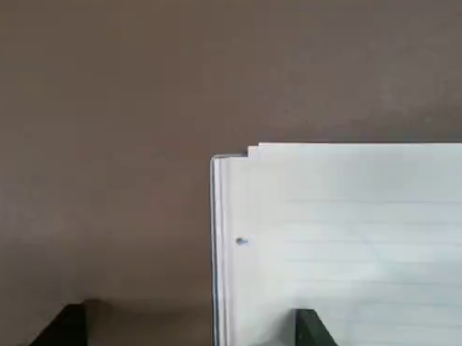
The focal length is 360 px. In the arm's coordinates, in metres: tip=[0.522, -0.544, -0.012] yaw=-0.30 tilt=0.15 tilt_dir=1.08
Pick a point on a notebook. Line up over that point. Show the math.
Notebook: at (382, 237)
Going straight down, the gripper lands at: (192, 311)
Gap right in the picture ≈ 0.077 m
Gap up in the picture ≈ 0.033 m
Picture right, in the arm's axes = (cos(yaw), sin(yaw)) = (cos(-0.30), sin(-0.30)) = (0.955, -0.296)
Picture up, in the arm's axes = (-sin(yaw), cos(yaw)) = (0.296, 0.955)
Move = gap right × picture right + gap up × picture up = 0.077 × (0.955, -0.296) + 0.033 × (0.296, 0.955) = (0.083, 0.009) m
Target = tip + move = (0.522, -0.544) + (0.083, 0.009) = (0.605, -0.535) m
Distance to move = √(0.083² + 0.009²) = 0.083 m
Already lined up (within 0.02 m)? 0.083 ≥ 0.02, so no
